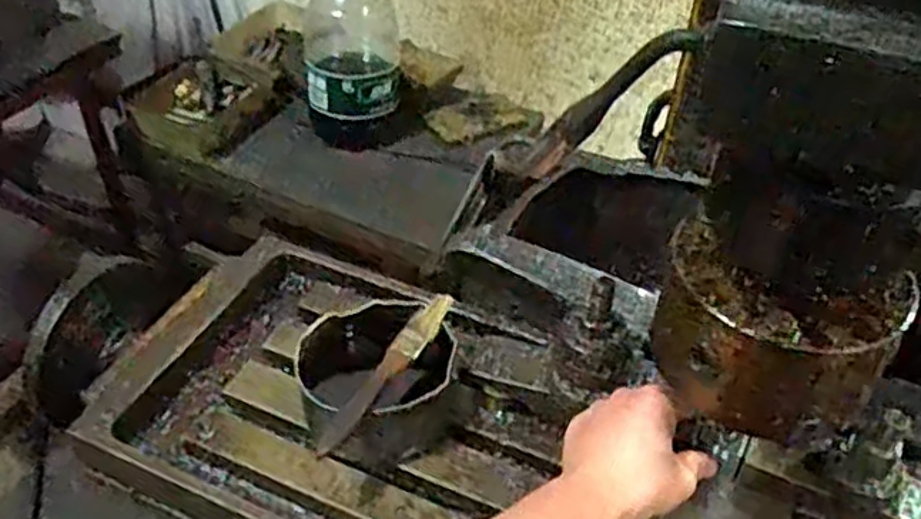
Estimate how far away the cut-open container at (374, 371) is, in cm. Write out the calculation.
Edge pixels: (378, 299), (378, 470)
Real size across the line of sight ~ 12.0 cm
Size in the image = 470 - 299 = 171 px
Focal length ~ 830 px
Depth = focal length * real size / size in the image = 830 * 12.0 / 171 = 58.2 cm
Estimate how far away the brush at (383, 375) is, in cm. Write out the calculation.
Edge pixels: (449, 295), (317, 457)
Real size across the line of sight ~ 13.9 cm
Size in the image = sqrt((449 - 317)**2 + (457 - 295)**2) = 209 px
Depth = focal length * real size / size in the image = 830 * 13.9 / 209 = 55.2 cm
